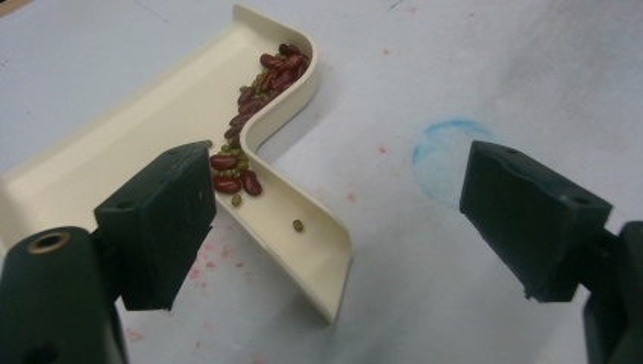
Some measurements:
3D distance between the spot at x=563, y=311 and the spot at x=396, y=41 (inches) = 6.3
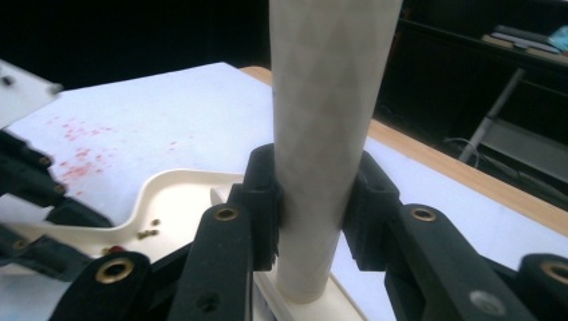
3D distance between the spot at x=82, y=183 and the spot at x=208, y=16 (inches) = 49.1
